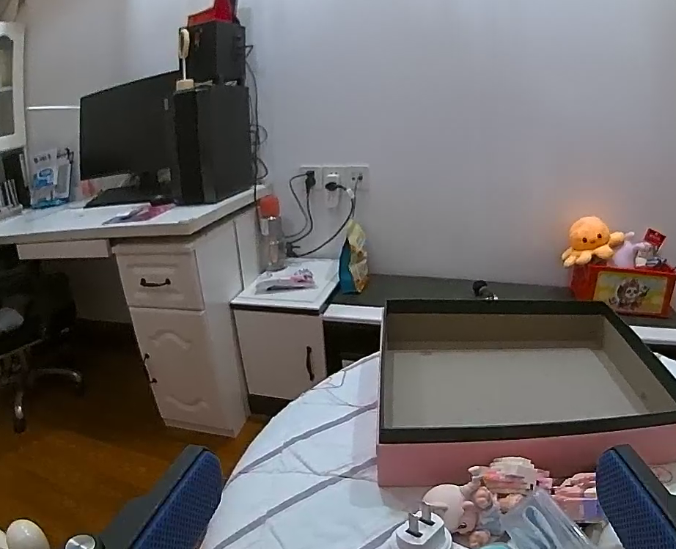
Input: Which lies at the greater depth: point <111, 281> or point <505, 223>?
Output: Point <111, 281>, it's more distant.
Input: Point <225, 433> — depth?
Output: Looks like 142 cm.
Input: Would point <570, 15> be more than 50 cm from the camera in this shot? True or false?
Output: true
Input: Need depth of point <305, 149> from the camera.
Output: I'd say 156 cm.
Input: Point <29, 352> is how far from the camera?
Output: 164 cm.
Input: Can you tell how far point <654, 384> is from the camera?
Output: Depth: 36 cm.
